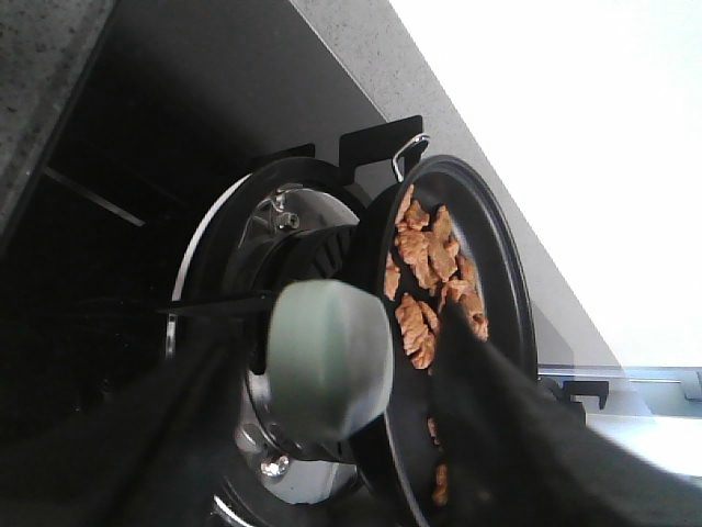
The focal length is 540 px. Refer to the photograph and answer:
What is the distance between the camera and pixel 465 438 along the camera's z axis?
96mm

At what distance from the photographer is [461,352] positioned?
103mm

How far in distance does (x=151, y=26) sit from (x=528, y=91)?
1.133 feet

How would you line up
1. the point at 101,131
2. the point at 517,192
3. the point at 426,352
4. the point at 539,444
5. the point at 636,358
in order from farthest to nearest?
the point at 636,358
the point at 517,192
the point at 426,352
the point at 101,131
the point at 539,444

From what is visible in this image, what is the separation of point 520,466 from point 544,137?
1.610 ft

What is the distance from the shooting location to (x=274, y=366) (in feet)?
0.31

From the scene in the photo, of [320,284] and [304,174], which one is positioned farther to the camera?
[304,174]

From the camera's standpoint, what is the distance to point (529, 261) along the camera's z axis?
25.78 inches

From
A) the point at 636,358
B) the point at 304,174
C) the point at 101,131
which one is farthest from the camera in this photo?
the point at 636,358

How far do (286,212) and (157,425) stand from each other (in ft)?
0.61

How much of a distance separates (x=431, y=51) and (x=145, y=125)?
29.5 cm

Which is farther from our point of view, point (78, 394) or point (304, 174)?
point (304, 174)

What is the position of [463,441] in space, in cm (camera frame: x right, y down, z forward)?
(2.0, 3.6, 9.7)

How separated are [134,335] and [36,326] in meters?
0.03

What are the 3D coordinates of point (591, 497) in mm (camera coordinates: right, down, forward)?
(28, 30, 63)

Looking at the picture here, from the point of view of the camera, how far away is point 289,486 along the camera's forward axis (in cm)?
23.4

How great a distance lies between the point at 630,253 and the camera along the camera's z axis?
2.336 feet

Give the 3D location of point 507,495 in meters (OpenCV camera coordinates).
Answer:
(0.023, 0.037, 0.079)

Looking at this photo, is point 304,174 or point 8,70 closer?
point 8,70

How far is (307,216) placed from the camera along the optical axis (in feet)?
0.89

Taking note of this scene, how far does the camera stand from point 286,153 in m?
0.28

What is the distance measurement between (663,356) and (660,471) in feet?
3.88

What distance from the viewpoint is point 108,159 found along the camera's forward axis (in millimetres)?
192
